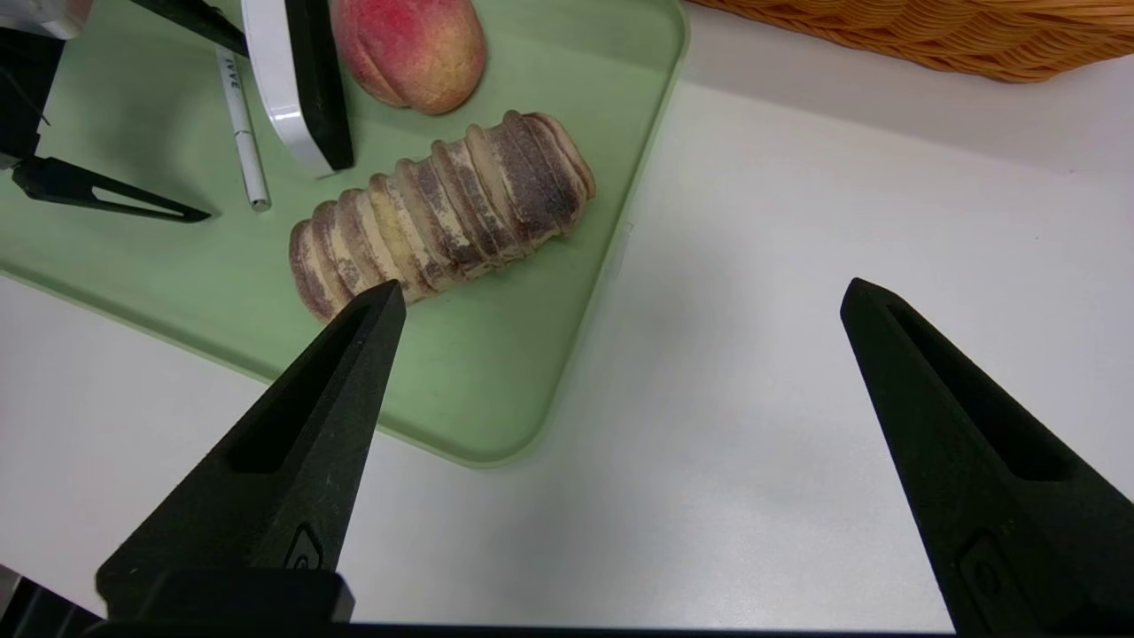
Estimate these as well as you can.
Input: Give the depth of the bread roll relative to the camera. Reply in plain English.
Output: Estimated at 26.2 cm.
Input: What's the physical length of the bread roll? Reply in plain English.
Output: About 15.1 cm, I think.
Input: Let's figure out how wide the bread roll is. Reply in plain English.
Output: Approximately 6.3 cm.
